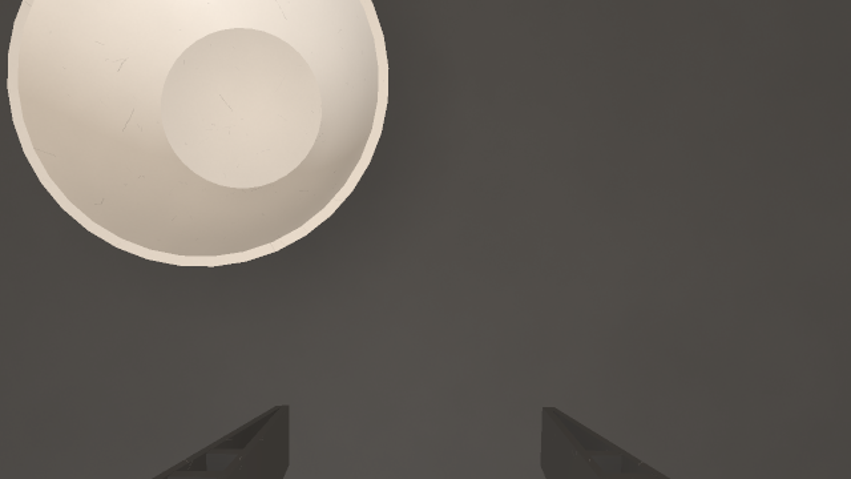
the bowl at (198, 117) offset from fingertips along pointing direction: 5.9 cm
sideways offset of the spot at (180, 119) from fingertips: 8.6 cm left
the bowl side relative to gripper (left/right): left
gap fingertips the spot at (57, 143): 13.8 cm
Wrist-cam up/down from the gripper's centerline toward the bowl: up
